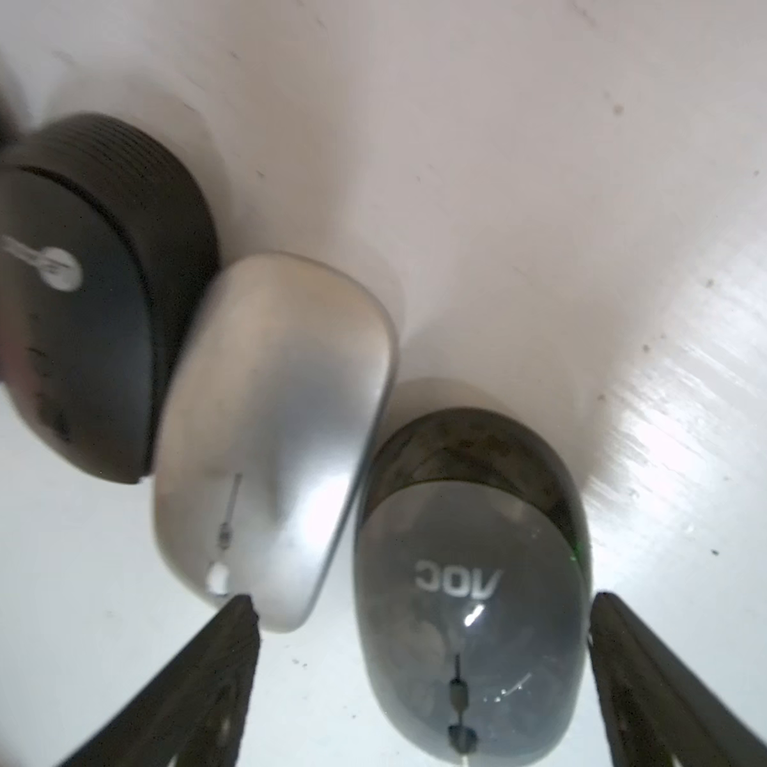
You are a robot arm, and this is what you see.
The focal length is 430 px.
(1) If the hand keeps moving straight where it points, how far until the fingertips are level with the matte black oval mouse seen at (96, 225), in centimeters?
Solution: roughly 3.9 cm
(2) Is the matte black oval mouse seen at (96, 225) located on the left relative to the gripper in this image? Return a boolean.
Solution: true
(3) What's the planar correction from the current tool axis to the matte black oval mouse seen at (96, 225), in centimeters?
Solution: 7.4 cm left, then 7.3 cm up
